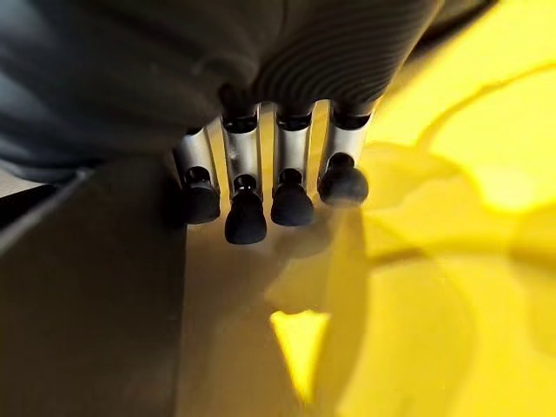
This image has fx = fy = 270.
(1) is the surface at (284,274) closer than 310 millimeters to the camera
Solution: Yes
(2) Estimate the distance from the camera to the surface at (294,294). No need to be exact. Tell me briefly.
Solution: The surface at (294,294) is at a depth of 136 millimeters.
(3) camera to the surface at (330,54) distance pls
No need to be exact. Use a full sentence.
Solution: The surface at (330,54) has a depth from the camera of 61 millimeters.
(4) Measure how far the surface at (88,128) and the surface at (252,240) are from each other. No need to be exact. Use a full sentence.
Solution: The distance of the surface at (88,128) from the surface at (252,240) is about 65 millimeters.
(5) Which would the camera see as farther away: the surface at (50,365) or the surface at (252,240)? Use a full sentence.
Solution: Depth comparison of the surface at (50,365) and the surface at (252,240): the farther is the surface at (252,240).
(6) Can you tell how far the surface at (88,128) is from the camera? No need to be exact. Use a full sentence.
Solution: Measured from the camera, the surface at (88,128) is 54 millimeters away.
